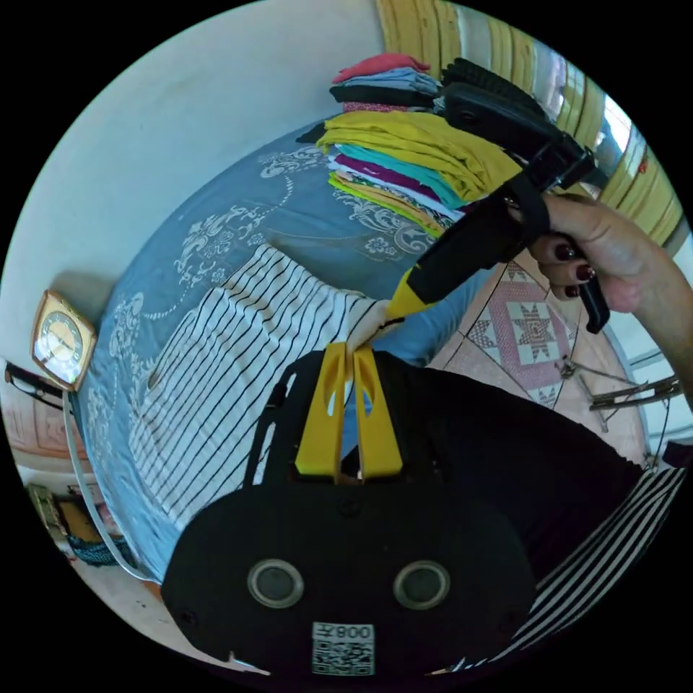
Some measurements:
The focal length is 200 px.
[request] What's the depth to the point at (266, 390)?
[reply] Approximately 14.0 inches.
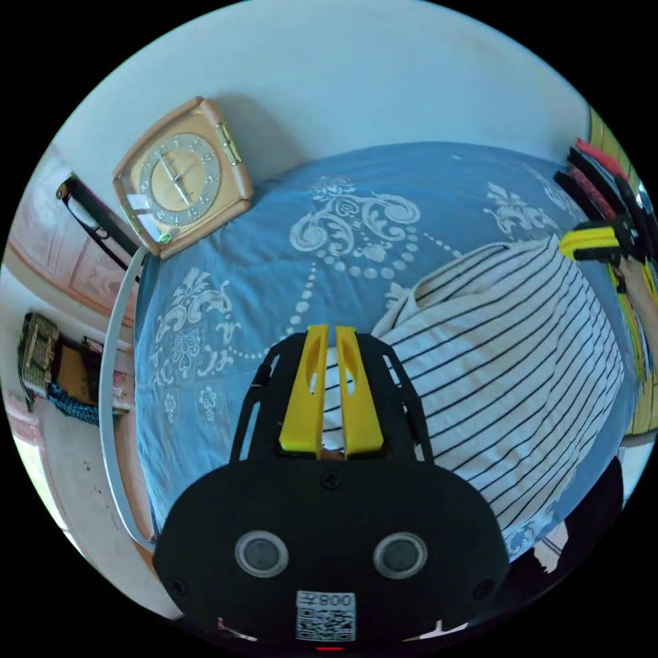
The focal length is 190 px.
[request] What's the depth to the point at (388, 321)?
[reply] Approximately 12.0 inches.
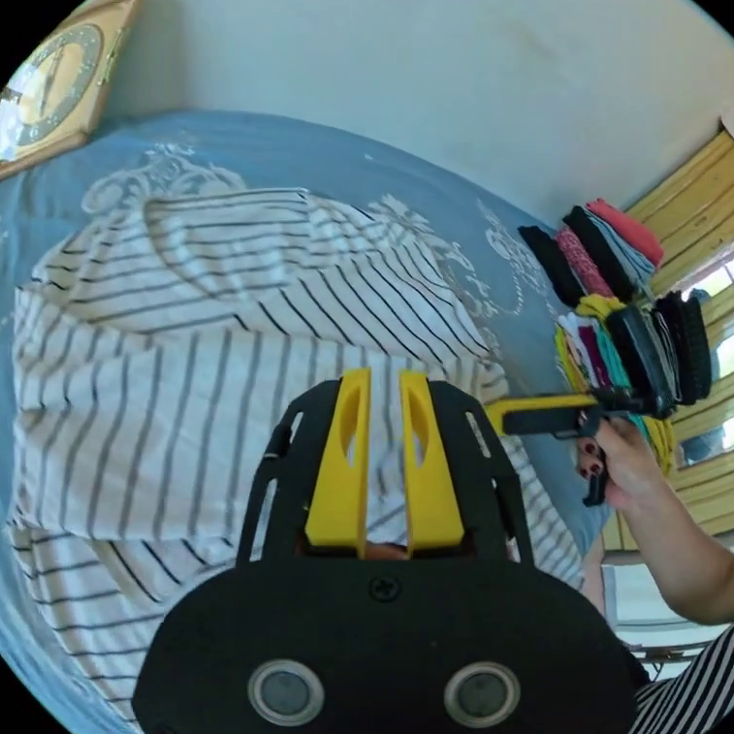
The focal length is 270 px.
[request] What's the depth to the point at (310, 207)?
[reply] Approximately 16.6 inches.
